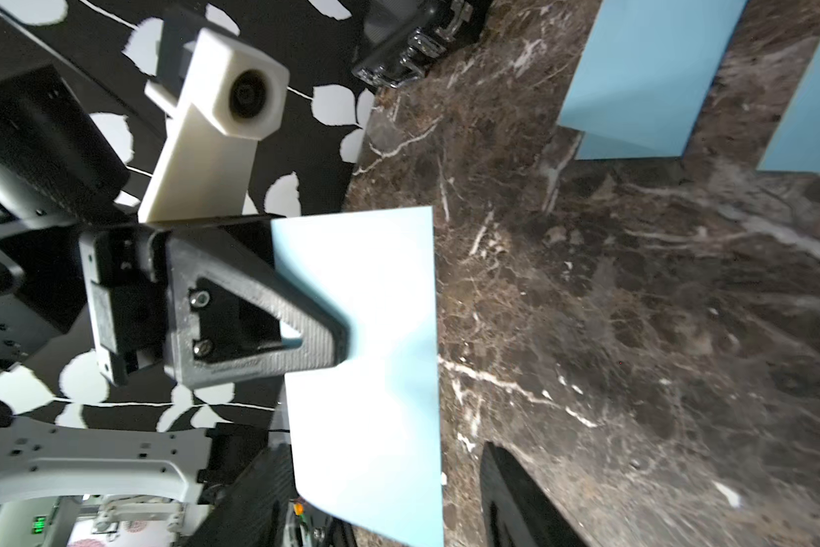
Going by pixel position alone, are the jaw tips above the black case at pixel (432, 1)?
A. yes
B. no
B
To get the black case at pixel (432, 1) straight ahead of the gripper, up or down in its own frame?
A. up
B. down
A
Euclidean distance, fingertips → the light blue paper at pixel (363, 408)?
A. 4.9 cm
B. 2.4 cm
B
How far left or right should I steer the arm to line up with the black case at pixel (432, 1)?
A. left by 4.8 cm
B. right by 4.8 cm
B
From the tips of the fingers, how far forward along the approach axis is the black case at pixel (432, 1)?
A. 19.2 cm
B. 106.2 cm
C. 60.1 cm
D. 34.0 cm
D
